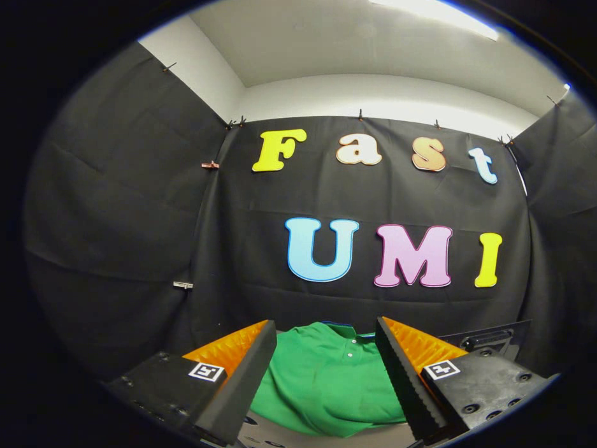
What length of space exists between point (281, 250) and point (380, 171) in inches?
26.39

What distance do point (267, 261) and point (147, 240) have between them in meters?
0.597

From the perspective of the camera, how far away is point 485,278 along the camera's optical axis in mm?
686

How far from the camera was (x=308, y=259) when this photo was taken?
93.9 cm

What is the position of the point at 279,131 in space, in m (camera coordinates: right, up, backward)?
(-0.138, 0.669, -1.205)

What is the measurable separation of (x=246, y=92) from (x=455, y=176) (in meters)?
2.115

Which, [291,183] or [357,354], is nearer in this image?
[357,354]

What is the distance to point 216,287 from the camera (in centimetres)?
101.7

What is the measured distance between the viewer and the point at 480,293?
2.211ft

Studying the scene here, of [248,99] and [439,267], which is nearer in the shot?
[439,267]

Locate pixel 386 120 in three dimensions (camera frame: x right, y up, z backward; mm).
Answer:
(518, 757, -1069)

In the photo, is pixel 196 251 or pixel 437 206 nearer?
pixel 437 206

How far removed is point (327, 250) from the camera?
0.931m

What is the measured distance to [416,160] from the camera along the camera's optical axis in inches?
37.39

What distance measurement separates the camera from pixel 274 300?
0.924 m

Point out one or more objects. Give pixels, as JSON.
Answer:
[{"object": "pale counter", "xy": [380, 438]}]

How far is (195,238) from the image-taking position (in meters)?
1.046

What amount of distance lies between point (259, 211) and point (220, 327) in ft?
2.487
